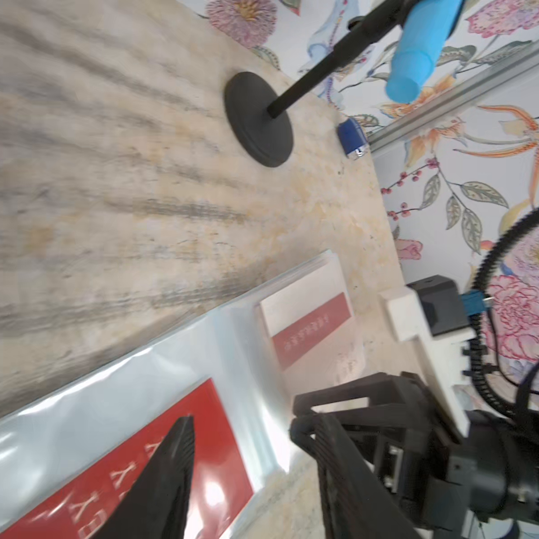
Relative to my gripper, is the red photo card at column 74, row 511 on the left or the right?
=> left
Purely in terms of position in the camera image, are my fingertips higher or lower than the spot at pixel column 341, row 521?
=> higher
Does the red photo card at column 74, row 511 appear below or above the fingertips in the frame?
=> below
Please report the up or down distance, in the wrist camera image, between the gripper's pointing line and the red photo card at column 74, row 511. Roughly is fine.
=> 100 mm down
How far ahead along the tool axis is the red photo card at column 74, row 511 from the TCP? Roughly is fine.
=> 28 mm
